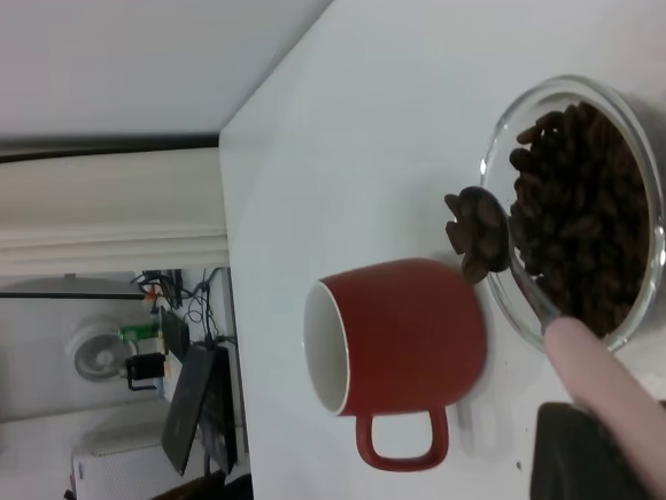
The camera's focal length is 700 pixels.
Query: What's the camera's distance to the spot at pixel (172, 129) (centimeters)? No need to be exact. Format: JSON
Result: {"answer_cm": 99}
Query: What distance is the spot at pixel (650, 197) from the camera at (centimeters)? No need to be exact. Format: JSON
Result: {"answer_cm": 19}
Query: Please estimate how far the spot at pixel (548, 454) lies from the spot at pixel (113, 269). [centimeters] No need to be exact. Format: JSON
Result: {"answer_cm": 97}
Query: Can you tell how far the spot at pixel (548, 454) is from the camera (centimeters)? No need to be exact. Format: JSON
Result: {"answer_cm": 11}
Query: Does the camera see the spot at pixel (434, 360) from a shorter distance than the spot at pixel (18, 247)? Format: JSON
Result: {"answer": true}
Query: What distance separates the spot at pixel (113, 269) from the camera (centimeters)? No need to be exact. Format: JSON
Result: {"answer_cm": 102}
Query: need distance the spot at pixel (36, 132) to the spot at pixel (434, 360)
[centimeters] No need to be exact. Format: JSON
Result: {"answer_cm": 78}
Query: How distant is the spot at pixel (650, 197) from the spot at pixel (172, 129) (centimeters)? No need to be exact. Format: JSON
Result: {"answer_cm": 87}
